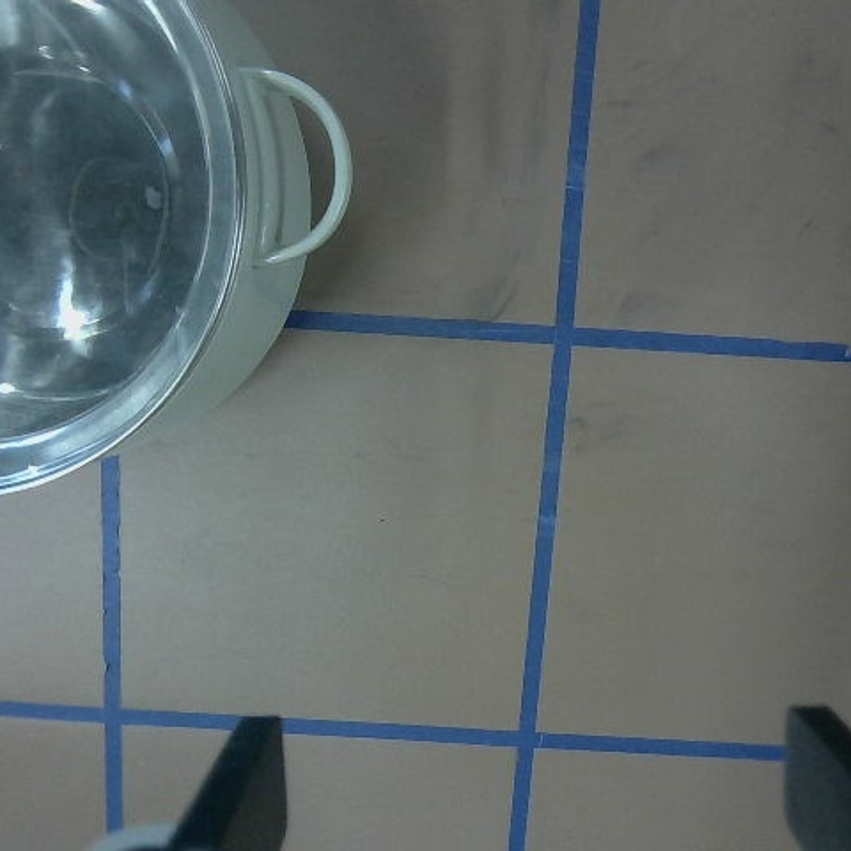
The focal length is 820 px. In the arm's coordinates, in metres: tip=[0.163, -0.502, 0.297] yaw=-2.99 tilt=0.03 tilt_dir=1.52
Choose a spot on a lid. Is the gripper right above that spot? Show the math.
Lid: at (54, 266)
Spot straight below the gripper: (493, 465)
Error right in the image ≈ -0.210 m
Error up in the image ≈ 0.108 m
Image right, in the arm's axes = (cos(yaw), sin(yaw)) = (cos(-2.99), sin(-2.99)) = (-0.989, -0.151)
Image up, in the arm's axes = (-sin(yaw), cos(yaw)) = (0.151, -0.989)
Move = error right × image right + error up × image up = -0.210 × (-0.989, -0.151) + 0.108 × (0.151, -0.989) = (0.224, -0.075) m
New position = tip + move = (0.163, -0.502) + (0.224, -0.075) = (0.387, -0.577) m
Length of the move = √(0.224² + (-0.075)²) = 0.236 m
Lined up (within 0.02 m)? 0.236 ≥ 0.02, so no
